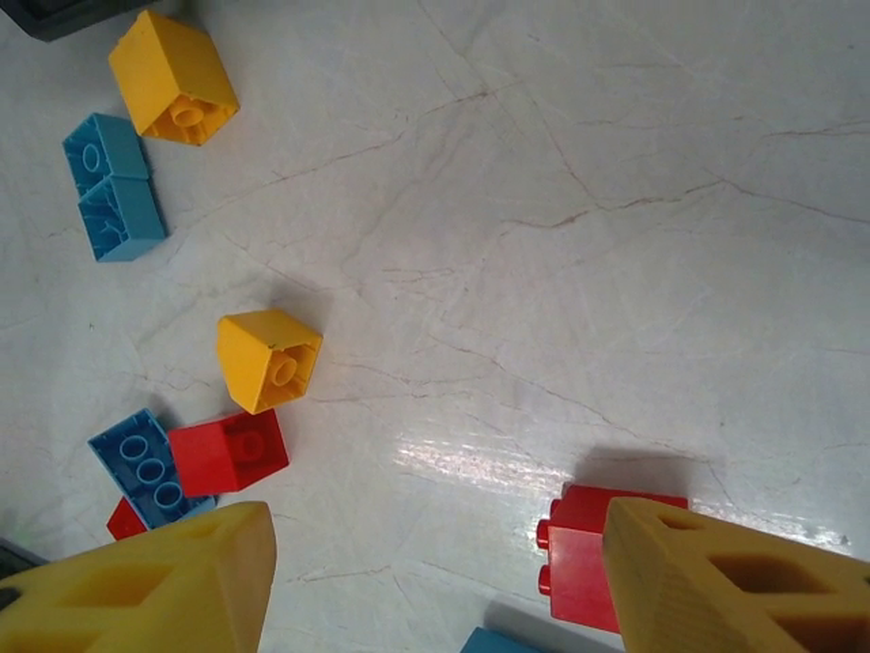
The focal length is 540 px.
length of the red lego at (224, 455):
4.8 cm
the red lego at (224, 455) width (real):
3.1 cm
point-to-point distance the small blue brick at (101, 148)–the red lego at (224, 455):
16.3 cm
the red lego at (224, 455) camera range:
22.8 cm
